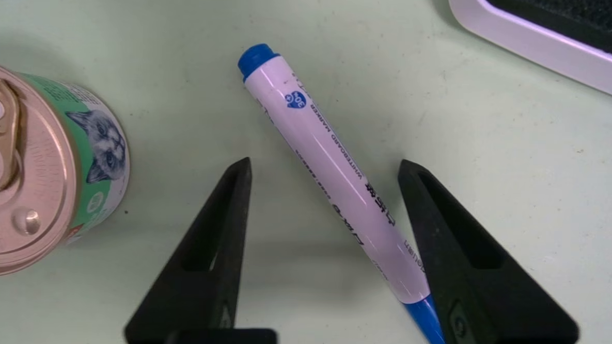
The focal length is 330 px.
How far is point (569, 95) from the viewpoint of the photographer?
4.94 inches

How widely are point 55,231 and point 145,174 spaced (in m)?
0.04

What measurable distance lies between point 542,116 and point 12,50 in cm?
20.4

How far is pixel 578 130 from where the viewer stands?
127mm

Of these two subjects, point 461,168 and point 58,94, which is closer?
point 58,94

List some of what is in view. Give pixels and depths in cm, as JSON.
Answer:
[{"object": "marker", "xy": [339, 183], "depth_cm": 11.6}]

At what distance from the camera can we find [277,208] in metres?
0.13

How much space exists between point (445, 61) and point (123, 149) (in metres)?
0.13

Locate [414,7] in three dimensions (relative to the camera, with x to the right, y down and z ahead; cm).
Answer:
(3.9, -5.9, 12.2)

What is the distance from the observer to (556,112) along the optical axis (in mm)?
126

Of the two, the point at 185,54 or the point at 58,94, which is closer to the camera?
the point at 58,94

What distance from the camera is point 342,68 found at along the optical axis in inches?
4.94

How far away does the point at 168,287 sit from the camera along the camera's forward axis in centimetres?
7.7

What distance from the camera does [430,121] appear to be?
12.7cm

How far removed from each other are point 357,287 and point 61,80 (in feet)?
0.47

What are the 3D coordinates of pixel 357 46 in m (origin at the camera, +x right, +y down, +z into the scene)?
(0.019, -0.046, 0.124)

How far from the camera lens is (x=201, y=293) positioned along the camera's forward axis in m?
0.08
